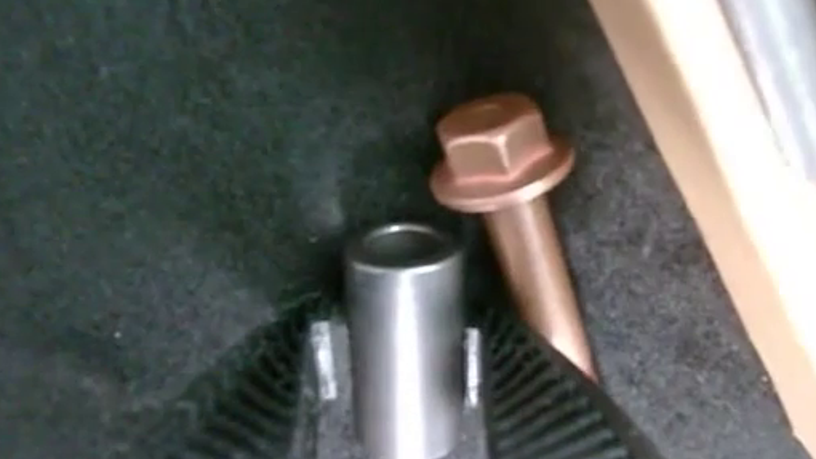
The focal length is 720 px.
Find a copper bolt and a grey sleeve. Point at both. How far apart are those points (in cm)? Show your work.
Copper bolt: at (512, 227), depth ~ 11.2 cm
Grey sleeve: at (402, 288), depth ~ 10.4 cm
Offset in the image plane ~ 1.9 cm
Depth offset = 11.2 - 10.4 = 0.8 cm
Total distance = sqrt(offset in the image plane**2 + depth offset**2) = sqrt(1.9**2 + 0.8**2) = 2.1 cm
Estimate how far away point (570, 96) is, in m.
0.11
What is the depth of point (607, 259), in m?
0.12
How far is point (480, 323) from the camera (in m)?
0.12
